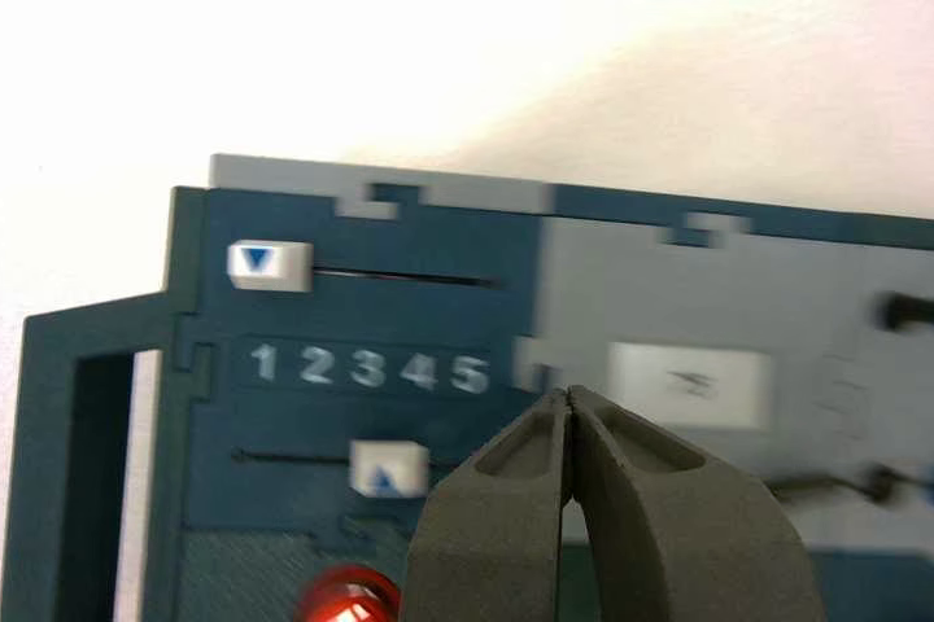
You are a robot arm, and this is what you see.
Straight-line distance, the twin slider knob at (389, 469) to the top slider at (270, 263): 65 mm.
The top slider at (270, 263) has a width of 14 mm.
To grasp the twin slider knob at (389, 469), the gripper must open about 22 mm.
